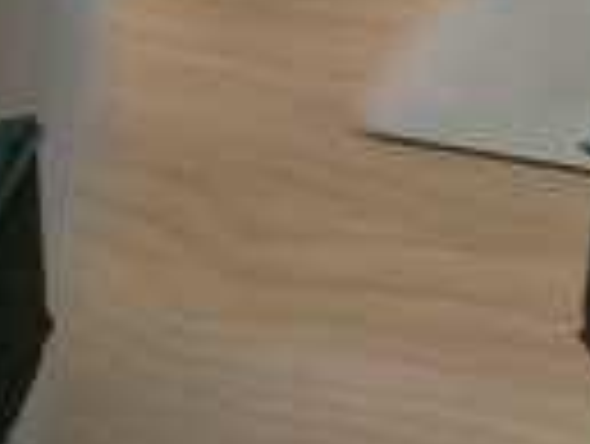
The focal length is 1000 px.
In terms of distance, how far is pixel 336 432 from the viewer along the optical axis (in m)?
0.193

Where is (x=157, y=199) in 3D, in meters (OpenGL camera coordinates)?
(-0.036, 0.006, -0.260)

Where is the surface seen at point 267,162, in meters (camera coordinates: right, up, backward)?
(-0.007, 0.016, -0.255)

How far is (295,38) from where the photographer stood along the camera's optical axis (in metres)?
0.292

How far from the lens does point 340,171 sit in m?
0.243

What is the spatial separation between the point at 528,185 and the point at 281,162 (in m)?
0.064

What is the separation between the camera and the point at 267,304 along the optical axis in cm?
22.1

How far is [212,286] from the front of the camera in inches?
9.08

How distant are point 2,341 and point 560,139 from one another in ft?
0.557

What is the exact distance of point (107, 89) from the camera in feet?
1.008

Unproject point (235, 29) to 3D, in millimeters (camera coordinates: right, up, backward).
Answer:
(-19, 60, -307)

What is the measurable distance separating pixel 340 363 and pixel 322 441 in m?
0.017

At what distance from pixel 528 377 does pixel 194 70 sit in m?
0.150

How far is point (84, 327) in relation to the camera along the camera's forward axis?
235mm

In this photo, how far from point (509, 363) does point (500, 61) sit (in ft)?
0.297

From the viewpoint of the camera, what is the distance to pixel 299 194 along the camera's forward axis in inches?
9.56

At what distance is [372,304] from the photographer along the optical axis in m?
0.211

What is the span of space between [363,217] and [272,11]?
10.3 cm
